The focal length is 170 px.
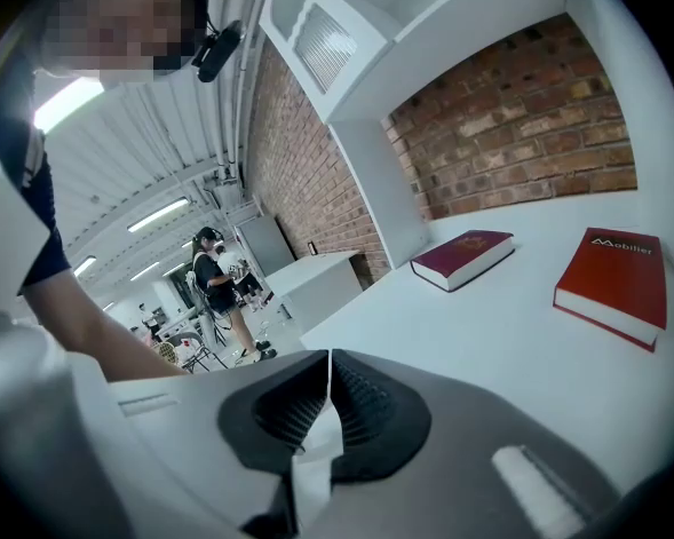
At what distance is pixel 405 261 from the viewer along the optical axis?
1.831 feet

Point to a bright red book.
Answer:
(612, 283)

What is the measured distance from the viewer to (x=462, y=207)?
51.9 centimetres

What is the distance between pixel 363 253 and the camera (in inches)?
45.13

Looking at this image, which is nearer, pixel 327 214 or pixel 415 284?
pixel 415 284

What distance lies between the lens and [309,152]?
3.336ft

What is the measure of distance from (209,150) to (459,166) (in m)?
3.086

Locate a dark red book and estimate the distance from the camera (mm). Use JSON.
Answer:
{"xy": [464, 259], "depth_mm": 321}

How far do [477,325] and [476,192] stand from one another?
0.479 m

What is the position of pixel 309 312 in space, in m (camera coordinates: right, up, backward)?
(-0.161, -0.257, -0.995)

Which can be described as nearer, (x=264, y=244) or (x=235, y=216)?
(x=264, y=244)

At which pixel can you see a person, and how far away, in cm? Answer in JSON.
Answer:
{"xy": [220, 283], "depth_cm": 131.2}

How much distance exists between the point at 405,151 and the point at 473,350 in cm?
68.9

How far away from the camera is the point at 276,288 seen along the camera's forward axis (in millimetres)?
1137

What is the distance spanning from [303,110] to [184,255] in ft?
13.742

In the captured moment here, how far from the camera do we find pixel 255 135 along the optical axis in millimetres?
1508

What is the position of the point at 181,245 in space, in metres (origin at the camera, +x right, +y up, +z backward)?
(-3.620, 0.543, -3.175)

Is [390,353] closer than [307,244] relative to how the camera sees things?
Yes

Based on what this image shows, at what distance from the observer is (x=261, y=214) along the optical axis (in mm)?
2744

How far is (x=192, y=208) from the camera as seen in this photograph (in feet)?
9.717
